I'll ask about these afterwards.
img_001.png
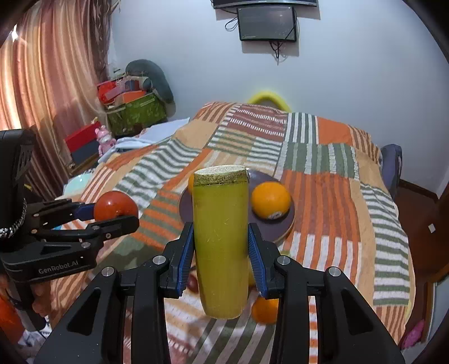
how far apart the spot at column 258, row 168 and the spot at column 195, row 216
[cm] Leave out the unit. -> 31.4
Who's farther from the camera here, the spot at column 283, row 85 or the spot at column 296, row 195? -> spot at column 283, row 85
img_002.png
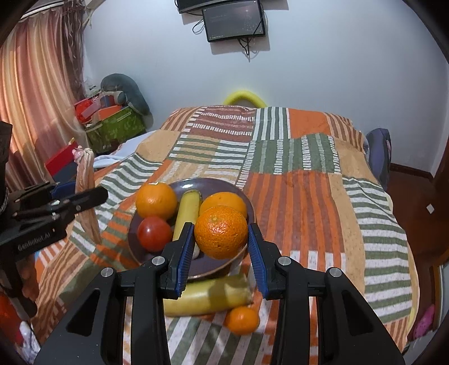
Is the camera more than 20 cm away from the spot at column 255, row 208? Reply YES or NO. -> YES
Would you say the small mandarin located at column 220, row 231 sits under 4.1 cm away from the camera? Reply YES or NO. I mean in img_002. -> NO
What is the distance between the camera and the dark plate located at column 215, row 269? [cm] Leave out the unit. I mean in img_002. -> 17.7
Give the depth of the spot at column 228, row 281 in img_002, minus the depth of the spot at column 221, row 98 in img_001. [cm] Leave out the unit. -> -115.5
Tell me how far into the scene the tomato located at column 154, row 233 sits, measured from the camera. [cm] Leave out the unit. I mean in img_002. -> 20.2
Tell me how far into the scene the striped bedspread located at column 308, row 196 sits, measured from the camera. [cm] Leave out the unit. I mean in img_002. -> 26.5
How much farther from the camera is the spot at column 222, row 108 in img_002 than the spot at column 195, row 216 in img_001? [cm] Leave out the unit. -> 43.7
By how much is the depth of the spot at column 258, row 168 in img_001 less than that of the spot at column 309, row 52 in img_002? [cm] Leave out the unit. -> 36.4
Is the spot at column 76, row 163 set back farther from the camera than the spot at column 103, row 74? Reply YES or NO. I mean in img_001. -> NO
